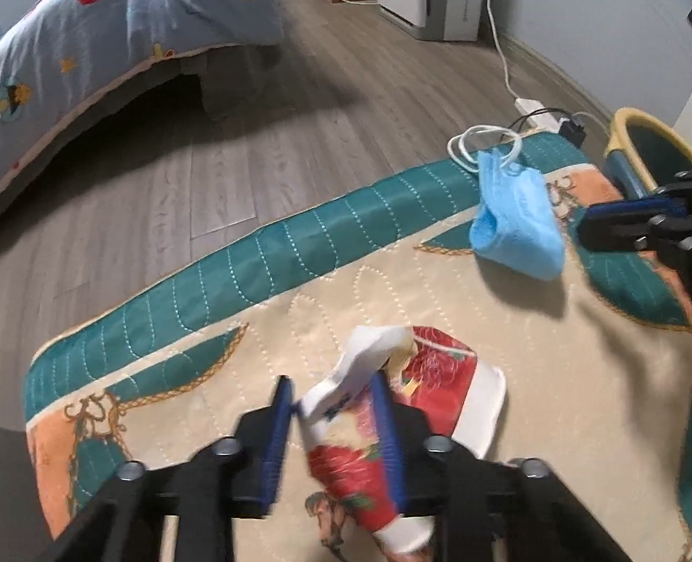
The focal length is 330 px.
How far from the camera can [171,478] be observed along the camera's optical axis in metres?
0.06

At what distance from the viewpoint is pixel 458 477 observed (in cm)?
6.0

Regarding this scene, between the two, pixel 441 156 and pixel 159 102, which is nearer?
pixel 441 156

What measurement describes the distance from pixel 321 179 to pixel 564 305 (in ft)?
1.47

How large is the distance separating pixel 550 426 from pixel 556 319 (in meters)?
0.06

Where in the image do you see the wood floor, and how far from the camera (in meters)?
[238,154], 0.584 meters

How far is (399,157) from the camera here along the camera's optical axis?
551mm

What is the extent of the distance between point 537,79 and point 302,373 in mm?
1057

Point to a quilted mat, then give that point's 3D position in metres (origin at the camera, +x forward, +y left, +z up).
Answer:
[572,404], at (0.139, -0.127, -0.065)

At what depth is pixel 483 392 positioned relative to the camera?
0.13 m

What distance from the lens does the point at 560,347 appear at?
15.4 cm

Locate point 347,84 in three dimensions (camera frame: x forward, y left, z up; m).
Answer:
(0.687, -0.006, 0.477)

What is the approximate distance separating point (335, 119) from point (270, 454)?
66.1cm

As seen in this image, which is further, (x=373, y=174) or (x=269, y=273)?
(x=373, y=174)

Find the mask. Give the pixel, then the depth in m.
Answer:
[514,218], 0.147 m

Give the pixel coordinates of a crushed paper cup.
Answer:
(376, 430)

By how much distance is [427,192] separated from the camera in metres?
0.18

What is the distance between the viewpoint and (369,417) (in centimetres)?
11.4

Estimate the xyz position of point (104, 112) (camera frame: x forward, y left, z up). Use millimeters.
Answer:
(523, 547, 403)

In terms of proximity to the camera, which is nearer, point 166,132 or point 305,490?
point 305,490

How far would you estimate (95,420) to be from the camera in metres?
0.14
